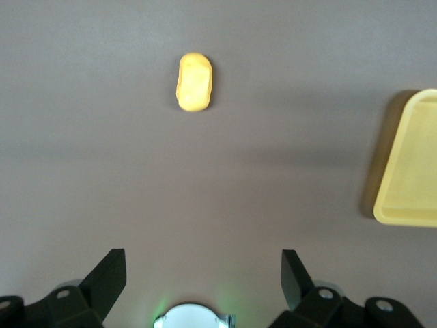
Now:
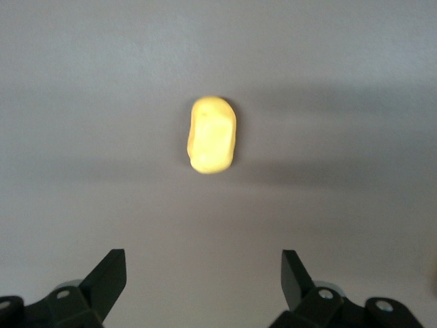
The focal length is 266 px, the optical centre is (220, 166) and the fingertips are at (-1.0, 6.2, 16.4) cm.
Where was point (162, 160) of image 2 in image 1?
[156, 104]
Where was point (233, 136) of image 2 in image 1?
[210, 81]
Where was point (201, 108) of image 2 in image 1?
[187, 60]
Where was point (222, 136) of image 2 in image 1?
[202, 81]
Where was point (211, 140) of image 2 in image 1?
[194, 84]
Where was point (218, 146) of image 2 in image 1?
[199, 88]
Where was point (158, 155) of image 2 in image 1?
[153, 100]
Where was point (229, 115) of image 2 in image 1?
[207, 65]
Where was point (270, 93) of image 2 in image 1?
[238, 52]
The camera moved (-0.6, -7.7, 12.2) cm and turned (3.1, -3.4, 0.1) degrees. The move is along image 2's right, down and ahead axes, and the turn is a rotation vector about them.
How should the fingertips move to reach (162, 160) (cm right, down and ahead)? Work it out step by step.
Same point in image 1: (156, 104)
Lens distortion: small
With the camera's turn undone = (156, 104) rotated by (-3.1, 3.4, -0.1) degrees = (173, 120)
Shift in y = 120 - 160 = -40 px
Pixels from centre = 120 - 166 = -46 px
Depth = (focal length · move down - pixels from centre · move ahead) / shift = (266 · (-7.7) - (-46) · 12.2) / (-40) = (-2048.2 - (-561.2)) / (-40) = -1487 / (-40) = 37.2 cm
Right of the camera = (x - centre x) · depth / focal length = (162 - 220) · 37.2 / 266 = -8.1 cm
Down from the camera = (y - centre y) · depth / focal length = (160 - 166) · 37.2 / 266 = -0.8 cm
From the fingertips = (right, down, depth) - fingertips = (-8.1, -0.8, 37.2) - (-1.0, 6.2, 16.4) = (-7.1, -7.0, 20.8) cm
Between the fingers? no
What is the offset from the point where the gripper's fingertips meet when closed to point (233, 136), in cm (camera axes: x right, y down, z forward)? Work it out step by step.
Same point in image 1: (210, 81)
Lens distortion: small
With the camera's turn undone = (210, 81) rotated by (-3.1, 3.4, -0.1) degrees = (226, 97)
Shift in y = 97 - 136 = -39 px
Pixels from centre = 97 - 166 = -69 px
Depth = (focal length · move down - pixels from centre · move ahead) / shift = (266 · (-7.7) - (-69) · 12.2) / (-39) = (-2048.2 - (-841.8)) / (-39) = -1206.4 / (-39) = 30.9 cm
Right of the camera = (x - centre x) · depth / focal length = (233 - 220) · 30.9 / 266 = 1.5 cm
Down from the camera = (y - centre y) · depth / focal length = (136 - 166) · 30.9 / 266 = -3.5 cm
From the fingertips = (right, down, depth) - fingertips = (1.5, -3.5, 30.9) - (-1.0, 6.2, 16.4) = (2.5, -9.7, 14.5) cm
Between the fingers? no
